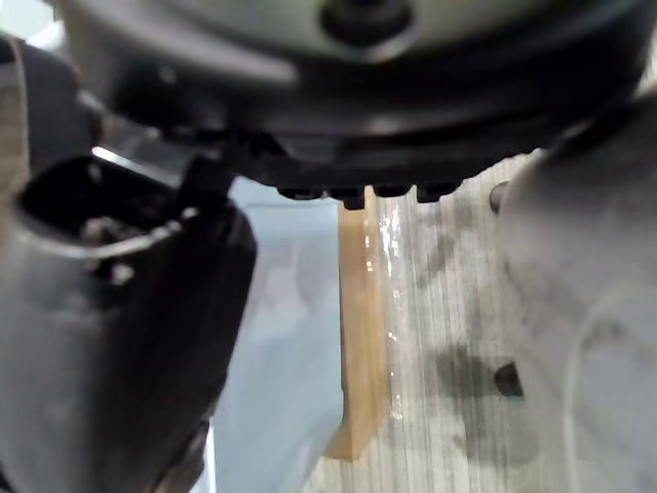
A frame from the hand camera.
Q1. Please report the distance between the lens and pixel (x=419, y=454).
A1. 71.1 cm

Q2. Please report the distance between the lens and pixel (x=373, y=220).
A2. 68.7 cm

Q3. Please report the distance between the lens and pixel (x=453, y=70).
A3. 4.3 cm

Q4. Please report the distance between the lens and pixel (x=291, y=287).
A4. 38.0 cm

